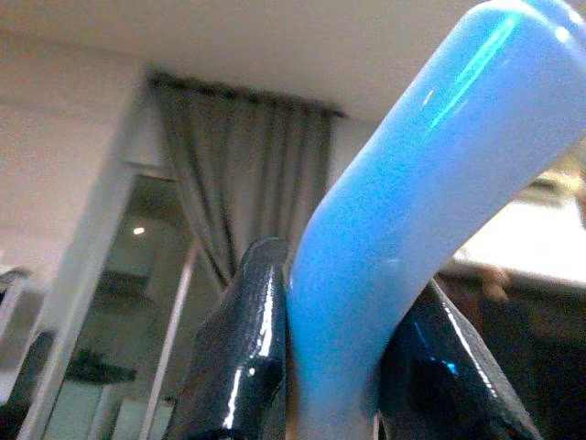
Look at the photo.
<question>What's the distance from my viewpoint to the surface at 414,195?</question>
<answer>5.8 centimeters</answer>
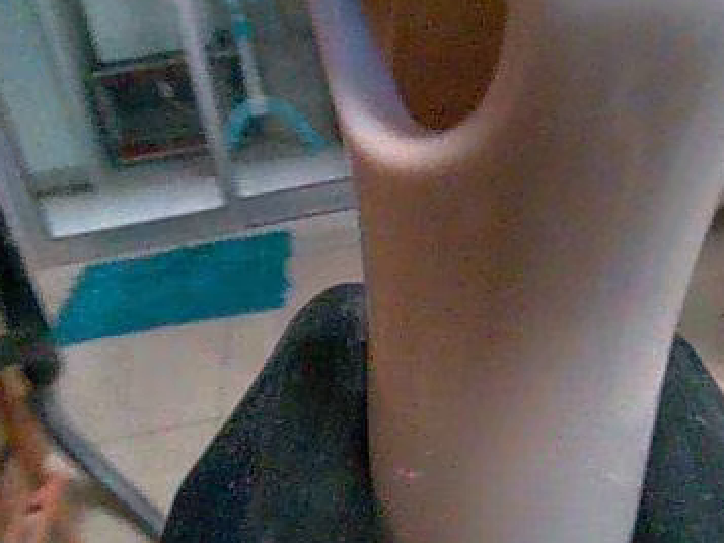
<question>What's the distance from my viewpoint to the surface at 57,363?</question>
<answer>86.1 centimeters</answer>
